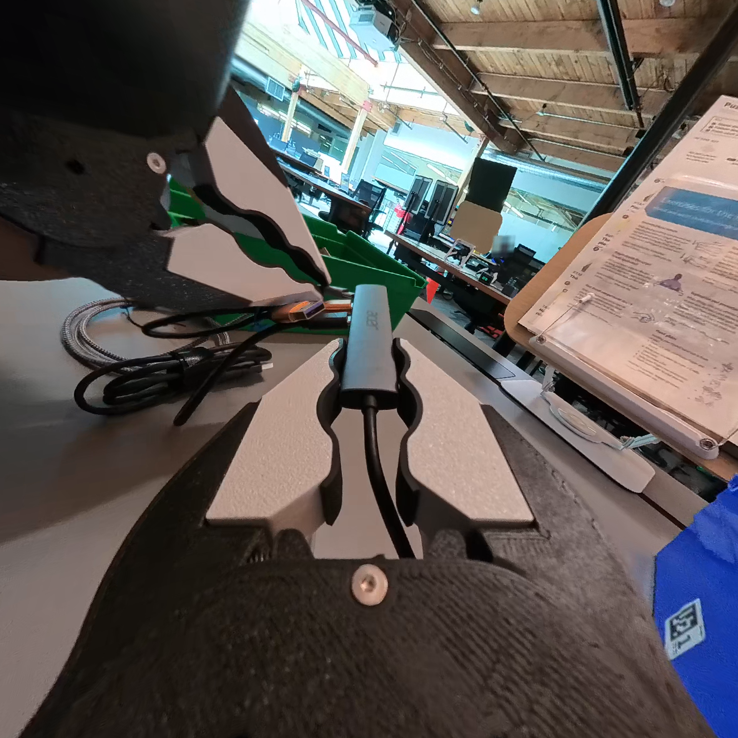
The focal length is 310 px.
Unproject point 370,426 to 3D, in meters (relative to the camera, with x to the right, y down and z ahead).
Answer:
(0.001, 0.018, 0.099)

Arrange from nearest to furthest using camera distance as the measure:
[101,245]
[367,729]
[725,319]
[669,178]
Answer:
1. [367,729]
2. [101,245]
3. [725,319]
4. [669,178]

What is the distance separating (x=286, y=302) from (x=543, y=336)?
1.197 ft

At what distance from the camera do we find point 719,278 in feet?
1.196

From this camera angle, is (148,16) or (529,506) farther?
(529,506)

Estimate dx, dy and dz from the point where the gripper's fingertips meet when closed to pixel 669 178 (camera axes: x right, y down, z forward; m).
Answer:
(0.415, -0.249, 0.275)

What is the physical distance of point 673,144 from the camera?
4647mm

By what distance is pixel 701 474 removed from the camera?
259.2 centimetres

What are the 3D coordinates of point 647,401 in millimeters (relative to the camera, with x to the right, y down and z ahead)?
(318, 38, 354)

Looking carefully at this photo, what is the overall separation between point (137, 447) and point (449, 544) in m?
0.193

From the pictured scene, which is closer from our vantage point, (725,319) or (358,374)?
(358,374)

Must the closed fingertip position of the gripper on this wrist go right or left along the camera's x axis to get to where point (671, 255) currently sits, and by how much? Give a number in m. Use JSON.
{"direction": "right", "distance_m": 0.385}

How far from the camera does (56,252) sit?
0.094 metres

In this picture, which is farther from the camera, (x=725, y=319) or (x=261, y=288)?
(x=725, y=319)

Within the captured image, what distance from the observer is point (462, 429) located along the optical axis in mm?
84

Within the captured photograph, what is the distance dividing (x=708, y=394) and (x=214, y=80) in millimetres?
489

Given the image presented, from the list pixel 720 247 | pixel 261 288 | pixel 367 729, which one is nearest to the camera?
pixel 367 729

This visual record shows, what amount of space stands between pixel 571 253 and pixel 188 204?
51.9 cm

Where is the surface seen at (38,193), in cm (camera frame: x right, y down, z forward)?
(-9.1, -4.8, 8.5)

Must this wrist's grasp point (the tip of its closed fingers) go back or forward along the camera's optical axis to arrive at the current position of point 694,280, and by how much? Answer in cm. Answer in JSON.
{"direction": "forward", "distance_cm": 22.2}

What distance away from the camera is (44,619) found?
0.113 meters

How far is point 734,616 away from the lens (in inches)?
6.64

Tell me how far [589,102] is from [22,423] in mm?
6849

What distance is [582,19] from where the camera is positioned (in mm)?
3581

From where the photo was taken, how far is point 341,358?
0.125 m

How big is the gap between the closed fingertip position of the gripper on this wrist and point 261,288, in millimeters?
59
